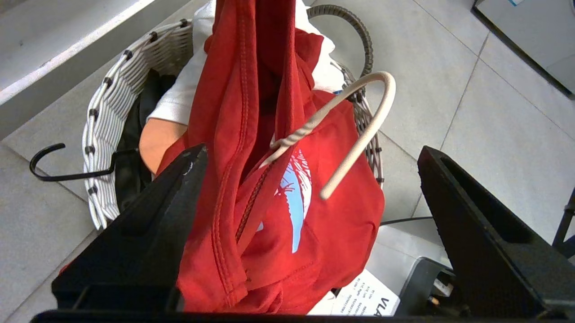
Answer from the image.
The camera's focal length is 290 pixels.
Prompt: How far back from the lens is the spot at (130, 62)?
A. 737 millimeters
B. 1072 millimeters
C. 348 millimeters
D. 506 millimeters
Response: C

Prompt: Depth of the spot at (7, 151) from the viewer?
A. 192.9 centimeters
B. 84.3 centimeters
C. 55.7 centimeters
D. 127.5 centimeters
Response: C

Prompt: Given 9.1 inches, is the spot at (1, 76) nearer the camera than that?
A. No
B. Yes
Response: A

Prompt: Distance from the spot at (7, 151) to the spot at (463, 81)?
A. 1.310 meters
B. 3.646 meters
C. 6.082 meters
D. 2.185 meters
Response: A

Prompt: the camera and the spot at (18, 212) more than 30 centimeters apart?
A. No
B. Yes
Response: B

